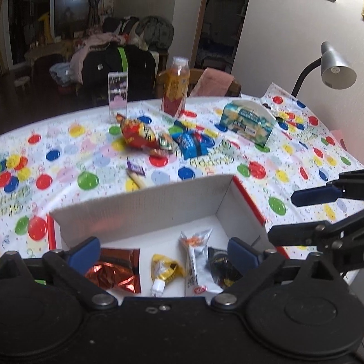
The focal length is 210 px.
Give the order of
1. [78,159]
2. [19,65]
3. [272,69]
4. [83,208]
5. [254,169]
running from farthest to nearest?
[19,65]
[272,69]
[254,169]
[78,159]
[83,208]

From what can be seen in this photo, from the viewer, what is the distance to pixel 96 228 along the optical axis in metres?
0.28

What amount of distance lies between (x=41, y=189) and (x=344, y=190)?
493 mm

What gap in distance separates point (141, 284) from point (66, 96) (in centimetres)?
250.5

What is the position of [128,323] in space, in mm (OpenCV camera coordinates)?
(-14, 40, 47)

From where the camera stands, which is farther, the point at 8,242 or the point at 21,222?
the point at 21,222

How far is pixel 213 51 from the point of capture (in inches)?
126.79

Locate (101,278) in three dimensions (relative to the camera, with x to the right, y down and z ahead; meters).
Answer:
(-0.107, 0.129, 0.244)

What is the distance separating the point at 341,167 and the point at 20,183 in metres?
0.99

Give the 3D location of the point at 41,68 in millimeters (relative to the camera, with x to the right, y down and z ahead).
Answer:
(-2088, -1783, 2304)

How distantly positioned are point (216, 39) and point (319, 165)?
413.1 centimetres

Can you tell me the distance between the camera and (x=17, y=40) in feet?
8.38

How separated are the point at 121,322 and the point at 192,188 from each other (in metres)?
0.27

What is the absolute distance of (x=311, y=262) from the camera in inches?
3.05

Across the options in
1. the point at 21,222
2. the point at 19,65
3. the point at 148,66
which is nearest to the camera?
the point at 21,222

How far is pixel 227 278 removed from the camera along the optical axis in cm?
27.3

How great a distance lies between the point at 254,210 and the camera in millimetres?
290

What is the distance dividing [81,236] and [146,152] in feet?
0.88

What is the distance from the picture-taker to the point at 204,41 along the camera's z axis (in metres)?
3.44

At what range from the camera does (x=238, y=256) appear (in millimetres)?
123

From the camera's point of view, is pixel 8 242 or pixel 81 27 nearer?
pixel 8 242

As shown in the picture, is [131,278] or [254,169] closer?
[131,278]

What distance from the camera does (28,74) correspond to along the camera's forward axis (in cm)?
247.8
